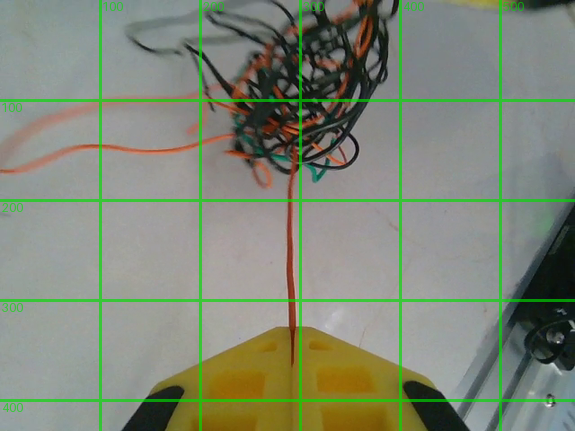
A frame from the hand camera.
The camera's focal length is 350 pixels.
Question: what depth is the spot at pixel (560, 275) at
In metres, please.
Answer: 0.316 m

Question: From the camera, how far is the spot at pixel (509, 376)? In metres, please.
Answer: 0.279 m

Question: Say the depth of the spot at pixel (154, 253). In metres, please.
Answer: 0.197 m

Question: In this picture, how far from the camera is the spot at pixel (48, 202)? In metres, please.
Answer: 0.182 m

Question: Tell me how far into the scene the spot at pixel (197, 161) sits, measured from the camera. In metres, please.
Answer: 0.218 m

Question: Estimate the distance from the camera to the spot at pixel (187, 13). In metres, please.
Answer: 0.237 m

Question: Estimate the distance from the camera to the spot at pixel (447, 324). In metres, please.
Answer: 0.267 m

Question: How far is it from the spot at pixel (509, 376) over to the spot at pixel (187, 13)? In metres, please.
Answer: 0.365 m

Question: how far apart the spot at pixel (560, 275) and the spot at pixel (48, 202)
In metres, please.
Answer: 0.399 m

